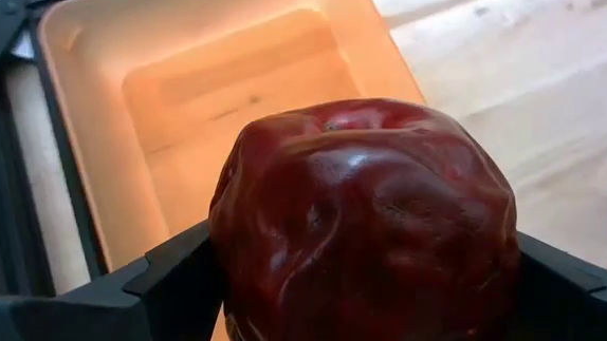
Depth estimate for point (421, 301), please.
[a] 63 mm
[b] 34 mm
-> a
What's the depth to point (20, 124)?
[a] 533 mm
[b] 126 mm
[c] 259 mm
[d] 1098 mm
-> c
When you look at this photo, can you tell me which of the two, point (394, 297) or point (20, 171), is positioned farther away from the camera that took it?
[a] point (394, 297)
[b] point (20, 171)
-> b
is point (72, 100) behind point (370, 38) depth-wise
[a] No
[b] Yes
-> a
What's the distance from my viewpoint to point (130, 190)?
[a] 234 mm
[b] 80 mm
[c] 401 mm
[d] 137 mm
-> a
